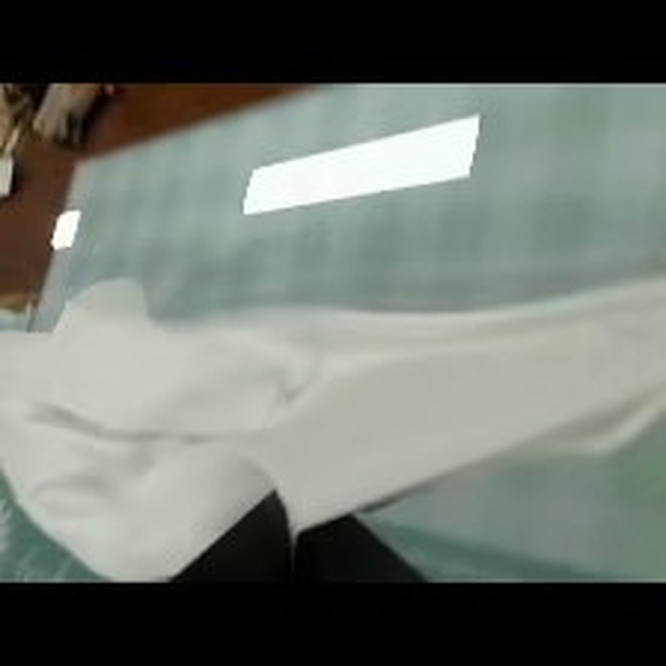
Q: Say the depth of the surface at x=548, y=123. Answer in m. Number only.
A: 0.501
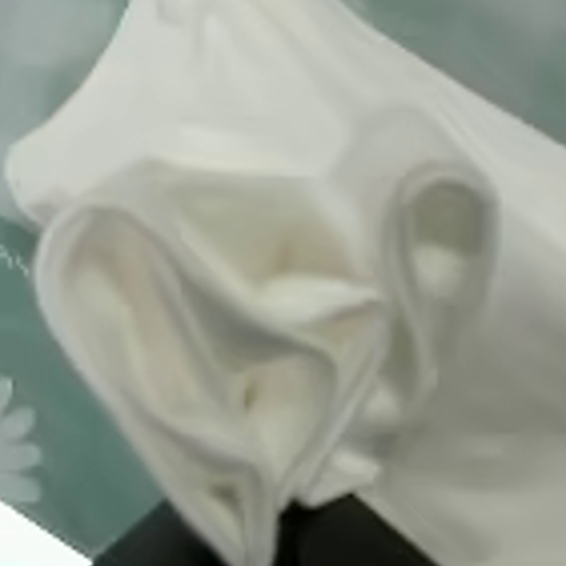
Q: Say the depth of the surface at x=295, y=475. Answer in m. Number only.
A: 0.176
